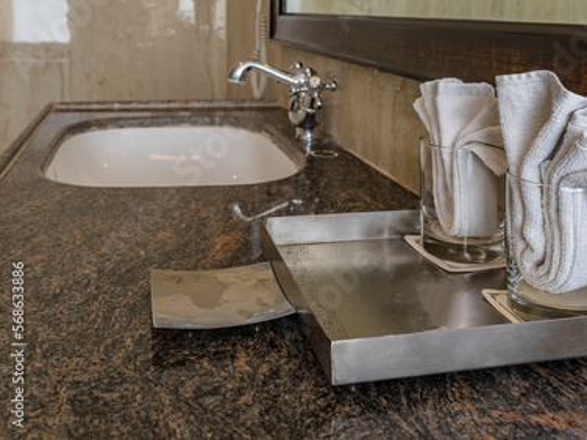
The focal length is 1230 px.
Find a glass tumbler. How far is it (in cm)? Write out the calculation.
Pixel: (561, 251)
Edges: (536, 183), (581, 314)
Span in the image = sqrt((581 - 536)^2 + (314 - 183)^2) = 139 px
Physical span: about 9.9 cm
Depth = focal length * physical span / span in the image = 1230 * 9.9 / 139 = 87.6 cm
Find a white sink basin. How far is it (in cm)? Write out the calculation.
Pixel: (167, 158)
Edges: (52, 158), (302, 161)
Span in the image = sqrt((302 - 52)^2 + (161 - 158)^2) = 250 px
Physical span: about 40.0 cm
Depth = focal length * physical span / span in the image = 1230 * 40.0 / 250 = 196.8 cm
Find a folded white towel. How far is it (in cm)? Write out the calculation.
Pixel: (567, 181)
Edges: (551, 74), (583, 286)
Span in the image = sqrt((583 - 551)^2 + (286 - 74)^2) = 214 px
Physical span: about 15.0 cm
Depth = focal length * physical span / span in the image = 1230 * 15.0 / 214 = 86.2 cm
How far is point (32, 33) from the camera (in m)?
2.681
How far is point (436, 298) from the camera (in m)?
0.983
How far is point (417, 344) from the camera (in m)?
0.860
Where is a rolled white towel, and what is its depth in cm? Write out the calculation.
Pixel: (453, 159)
Edges: (455, 80), (473, 236)
Span in the image = sqrt((473 - 455)^2 + (236 - 80)^2) = 157 px
Physical span: about 13.0 cm
Depth = focal length * physical span / span in the image = 1230 * 13.0 / 157 = 101.8 cm
